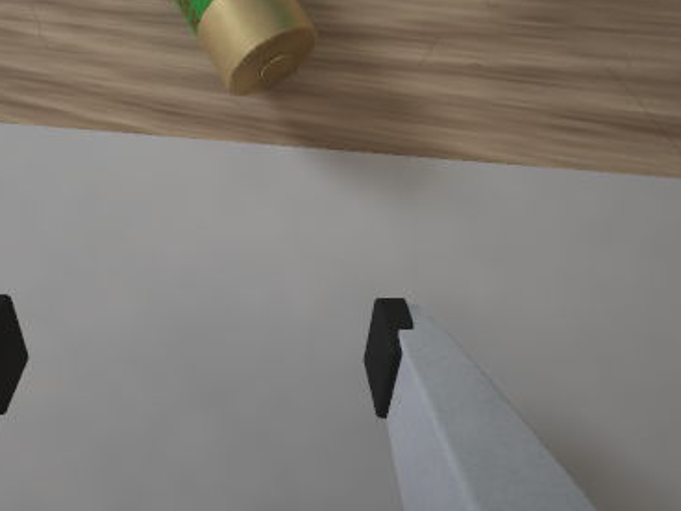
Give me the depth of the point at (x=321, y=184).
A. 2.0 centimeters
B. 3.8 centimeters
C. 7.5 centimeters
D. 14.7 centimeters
D
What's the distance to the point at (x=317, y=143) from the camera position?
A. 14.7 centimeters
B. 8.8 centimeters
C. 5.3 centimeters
A
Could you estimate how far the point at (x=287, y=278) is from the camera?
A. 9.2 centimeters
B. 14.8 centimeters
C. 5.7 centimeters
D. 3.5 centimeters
B
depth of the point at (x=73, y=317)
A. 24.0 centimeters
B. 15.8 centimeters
B
